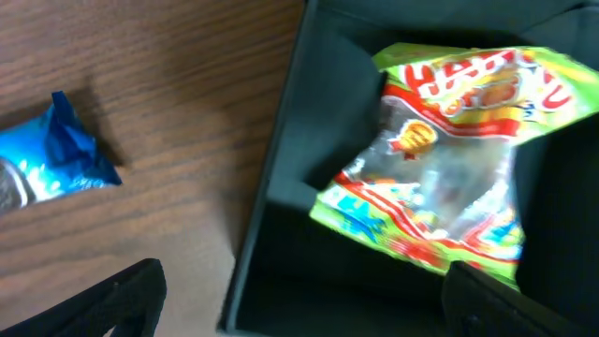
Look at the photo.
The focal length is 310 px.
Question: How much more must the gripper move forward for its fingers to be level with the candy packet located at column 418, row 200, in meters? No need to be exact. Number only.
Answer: 0.09

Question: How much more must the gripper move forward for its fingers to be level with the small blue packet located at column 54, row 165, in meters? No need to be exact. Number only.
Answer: 0.07

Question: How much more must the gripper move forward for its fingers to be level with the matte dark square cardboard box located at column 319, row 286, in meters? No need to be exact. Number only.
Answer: 0.08

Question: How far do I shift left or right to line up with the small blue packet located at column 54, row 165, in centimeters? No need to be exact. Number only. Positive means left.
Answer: +13

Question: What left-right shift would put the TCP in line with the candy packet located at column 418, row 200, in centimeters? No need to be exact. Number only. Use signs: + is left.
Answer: -7

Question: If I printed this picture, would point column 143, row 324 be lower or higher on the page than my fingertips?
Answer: lower

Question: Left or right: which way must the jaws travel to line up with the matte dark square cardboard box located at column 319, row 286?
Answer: right

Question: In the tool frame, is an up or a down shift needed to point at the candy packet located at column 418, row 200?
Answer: down

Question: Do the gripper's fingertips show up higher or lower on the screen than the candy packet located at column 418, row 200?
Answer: lower

